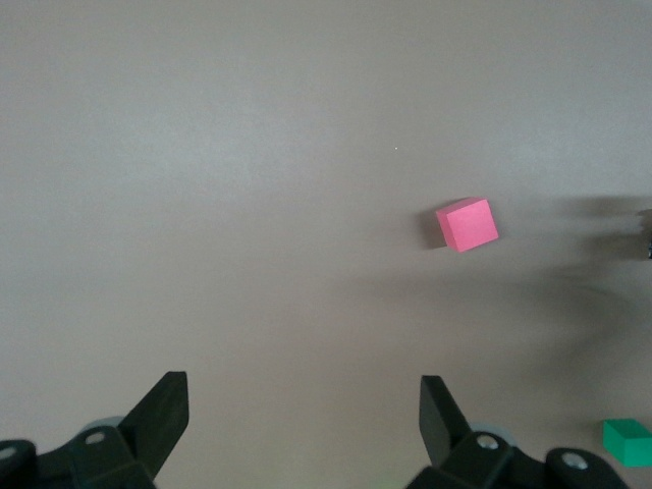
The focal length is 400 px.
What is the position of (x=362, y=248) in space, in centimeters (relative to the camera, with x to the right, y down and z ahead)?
(5.2, -0.1, 62.2)

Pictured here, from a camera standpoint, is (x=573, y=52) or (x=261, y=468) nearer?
(x=573, y=52)

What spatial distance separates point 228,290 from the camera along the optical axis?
638 millimetres

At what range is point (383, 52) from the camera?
57.3cm

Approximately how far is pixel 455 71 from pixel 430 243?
0.257 meters

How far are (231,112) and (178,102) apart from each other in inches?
3.18

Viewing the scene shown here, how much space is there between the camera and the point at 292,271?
63.0cm

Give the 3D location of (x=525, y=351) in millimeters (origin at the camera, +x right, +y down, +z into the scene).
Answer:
(323, 170, 646)

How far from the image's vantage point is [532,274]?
62.4cm

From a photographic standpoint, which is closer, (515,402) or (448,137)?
(448,137)

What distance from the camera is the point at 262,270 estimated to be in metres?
0.631

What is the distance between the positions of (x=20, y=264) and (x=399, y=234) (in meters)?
0.613

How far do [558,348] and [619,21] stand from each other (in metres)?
0.497

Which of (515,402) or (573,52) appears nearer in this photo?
(573,52)

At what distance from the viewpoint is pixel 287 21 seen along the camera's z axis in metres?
0.568

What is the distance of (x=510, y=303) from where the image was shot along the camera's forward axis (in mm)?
632

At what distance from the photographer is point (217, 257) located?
62.8 centimetres

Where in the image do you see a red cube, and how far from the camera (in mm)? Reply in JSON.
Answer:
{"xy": [468, 224], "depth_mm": 553}
